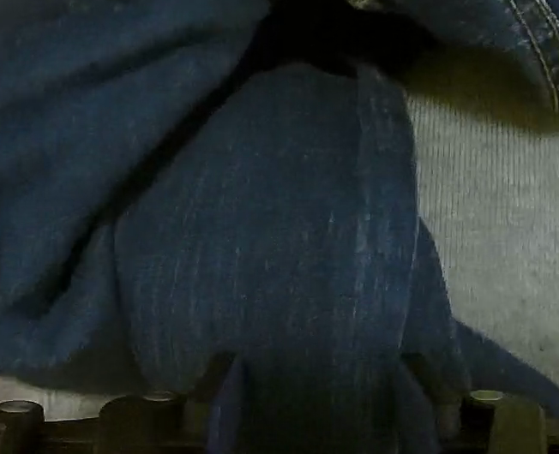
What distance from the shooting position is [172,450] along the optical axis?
0.087 m

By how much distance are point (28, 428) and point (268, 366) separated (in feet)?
0.245

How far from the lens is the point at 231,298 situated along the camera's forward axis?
0.160 metres

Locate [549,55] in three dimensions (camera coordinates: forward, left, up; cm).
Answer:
(15.5, -7.1, 4.5)

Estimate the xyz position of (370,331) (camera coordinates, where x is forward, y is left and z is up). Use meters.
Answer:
(0.150, -0.021, -0.025)

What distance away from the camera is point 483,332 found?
0.161 m

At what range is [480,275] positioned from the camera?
0.164 metres

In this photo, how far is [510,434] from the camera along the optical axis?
80 mm

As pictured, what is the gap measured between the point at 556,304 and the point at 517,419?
8.2 centimetres

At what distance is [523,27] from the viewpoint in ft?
0.506

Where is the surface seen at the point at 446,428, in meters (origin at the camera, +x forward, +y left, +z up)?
(0.092, -0.025, -0.031)

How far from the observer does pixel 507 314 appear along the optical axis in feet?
0.526

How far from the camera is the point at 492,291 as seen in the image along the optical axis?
163mm

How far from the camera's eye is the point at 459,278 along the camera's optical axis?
0.544ft
